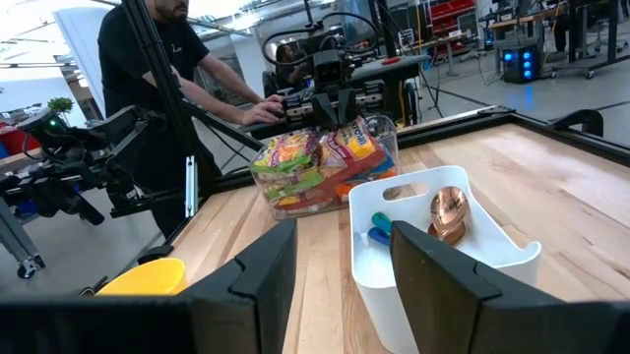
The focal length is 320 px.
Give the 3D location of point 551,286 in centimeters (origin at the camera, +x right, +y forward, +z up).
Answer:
(21.7, 29.1, -9.9)

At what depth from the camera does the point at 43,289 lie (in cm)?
231.0

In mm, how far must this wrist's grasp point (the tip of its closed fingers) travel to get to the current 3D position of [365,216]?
310

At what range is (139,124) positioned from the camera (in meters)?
0.821

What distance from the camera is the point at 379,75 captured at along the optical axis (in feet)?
3.796

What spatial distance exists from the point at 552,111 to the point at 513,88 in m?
1.375

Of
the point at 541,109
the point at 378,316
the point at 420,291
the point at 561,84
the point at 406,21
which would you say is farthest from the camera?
the point at 406,21

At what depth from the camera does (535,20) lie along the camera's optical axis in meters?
4.225

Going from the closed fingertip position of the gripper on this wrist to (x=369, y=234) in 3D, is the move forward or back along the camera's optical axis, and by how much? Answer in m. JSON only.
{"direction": "forward", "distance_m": 0.305}

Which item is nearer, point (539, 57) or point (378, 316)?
point (378, 316)

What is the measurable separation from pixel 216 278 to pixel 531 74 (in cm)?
537.4

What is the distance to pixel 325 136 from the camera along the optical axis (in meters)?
0.570

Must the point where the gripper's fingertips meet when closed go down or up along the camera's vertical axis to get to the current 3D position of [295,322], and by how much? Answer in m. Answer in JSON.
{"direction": "down", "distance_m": 0.131}

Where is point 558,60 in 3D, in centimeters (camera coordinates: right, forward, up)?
(327.7, 428.2, 160.1)

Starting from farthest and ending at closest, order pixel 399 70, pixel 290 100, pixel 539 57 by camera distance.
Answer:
1. pixel 539 57
2. pixel 399 70
3. pixel 290 100

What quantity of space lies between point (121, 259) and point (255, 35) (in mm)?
3830

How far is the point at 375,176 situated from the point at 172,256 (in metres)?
0.369

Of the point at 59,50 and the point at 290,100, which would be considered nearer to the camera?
the point at 290,100

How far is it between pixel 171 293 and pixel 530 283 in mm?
357

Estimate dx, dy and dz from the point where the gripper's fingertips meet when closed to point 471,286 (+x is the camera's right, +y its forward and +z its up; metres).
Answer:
(0.020, -0.047, -0.003)

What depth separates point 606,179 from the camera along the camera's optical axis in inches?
16.52

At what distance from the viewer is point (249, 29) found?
16.135 feet

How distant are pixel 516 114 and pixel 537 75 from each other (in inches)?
180.56

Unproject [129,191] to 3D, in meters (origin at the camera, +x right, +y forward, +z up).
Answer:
(-0.487, 0.833, -0.032)

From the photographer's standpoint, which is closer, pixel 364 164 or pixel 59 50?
pixel 364 164

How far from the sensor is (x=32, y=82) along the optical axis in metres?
3.893

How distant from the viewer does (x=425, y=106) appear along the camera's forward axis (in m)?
4.403
